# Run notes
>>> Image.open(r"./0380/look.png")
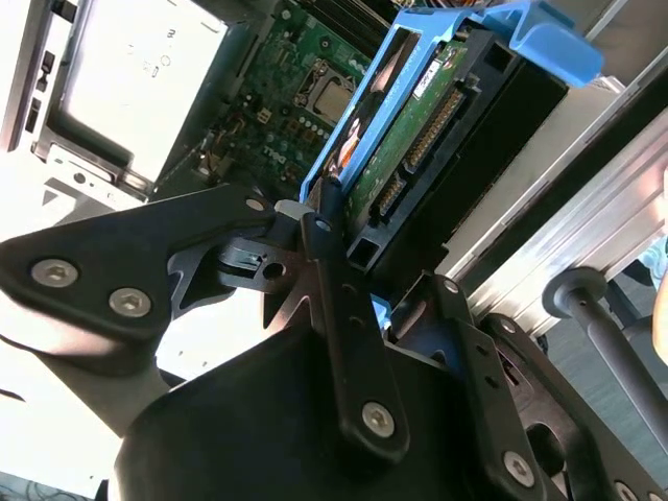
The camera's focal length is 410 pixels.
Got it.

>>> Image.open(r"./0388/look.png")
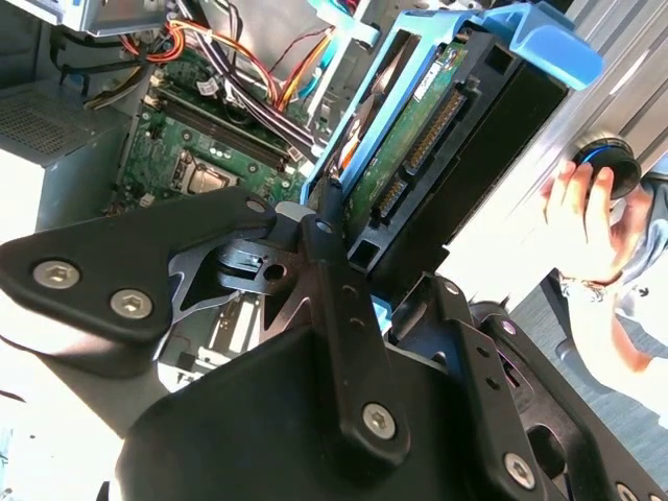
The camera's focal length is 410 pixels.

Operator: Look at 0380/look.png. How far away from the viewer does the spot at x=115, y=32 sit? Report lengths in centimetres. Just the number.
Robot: 25.8
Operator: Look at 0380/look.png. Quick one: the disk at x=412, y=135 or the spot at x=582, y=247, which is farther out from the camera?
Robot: spot at x=582, y=247
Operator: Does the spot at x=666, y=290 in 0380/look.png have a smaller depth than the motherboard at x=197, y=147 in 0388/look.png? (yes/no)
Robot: No.
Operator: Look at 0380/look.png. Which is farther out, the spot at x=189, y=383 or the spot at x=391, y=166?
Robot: spot at x=391, y=166
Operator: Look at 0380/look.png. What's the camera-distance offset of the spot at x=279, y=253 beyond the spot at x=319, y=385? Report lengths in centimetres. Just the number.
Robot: 3.7
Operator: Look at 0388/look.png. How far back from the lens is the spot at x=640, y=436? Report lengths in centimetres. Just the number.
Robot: 204.7
